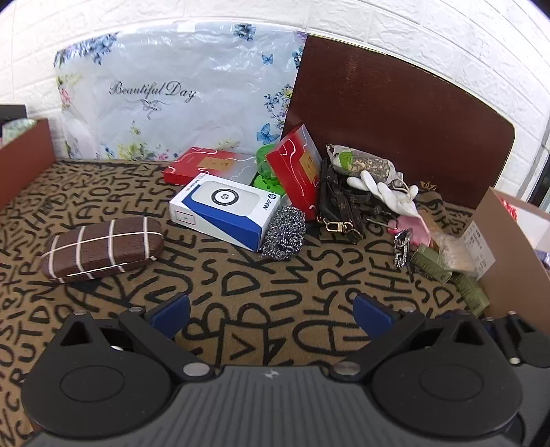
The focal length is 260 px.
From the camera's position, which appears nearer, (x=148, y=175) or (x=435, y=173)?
(x=148, y=175)

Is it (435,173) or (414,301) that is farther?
(435,173)

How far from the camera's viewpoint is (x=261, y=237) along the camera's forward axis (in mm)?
280

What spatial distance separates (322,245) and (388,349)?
253mm

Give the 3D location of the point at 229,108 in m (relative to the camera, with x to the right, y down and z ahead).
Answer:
(-0.066, -0.199, 0.371)

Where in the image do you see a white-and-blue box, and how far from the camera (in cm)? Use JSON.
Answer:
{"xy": [223, 213], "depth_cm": 28.0}

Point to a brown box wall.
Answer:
(24, 155)

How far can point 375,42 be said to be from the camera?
0.310 metres

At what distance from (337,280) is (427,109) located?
33.6 cm

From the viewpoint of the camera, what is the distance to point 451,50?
287 millimetres

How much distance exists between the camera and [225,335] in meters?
0.209

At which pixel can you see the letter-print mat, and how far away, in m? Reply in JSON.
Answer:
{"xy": [275, 292], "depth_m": 0.254}

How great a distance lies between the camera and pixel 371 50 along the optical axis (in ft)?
0.968

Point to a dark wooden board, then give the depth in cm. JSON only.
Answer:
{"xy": [395, 113], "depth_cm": 35.8}

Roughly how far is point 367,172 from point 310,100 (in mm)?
143

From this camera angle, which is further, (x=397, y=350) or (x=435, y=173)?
(x=435, y=173)

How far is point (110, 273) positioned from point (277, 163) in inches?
8.80

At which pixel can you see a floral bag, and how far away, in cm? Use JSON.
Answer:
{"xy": [172, 96], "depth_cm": 35.9}

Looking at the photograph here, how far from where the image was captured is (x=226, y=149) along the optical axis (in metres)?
0.420

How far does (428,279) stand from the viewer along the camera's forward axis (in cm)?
28.7

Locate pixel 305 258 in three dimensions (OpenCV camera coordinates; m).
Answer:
(0.040, 0.029, 0.296)

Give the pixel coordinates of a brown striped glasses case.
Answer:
(103, 249)

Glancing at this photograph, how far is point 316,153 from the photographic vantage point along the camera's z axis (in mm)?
392
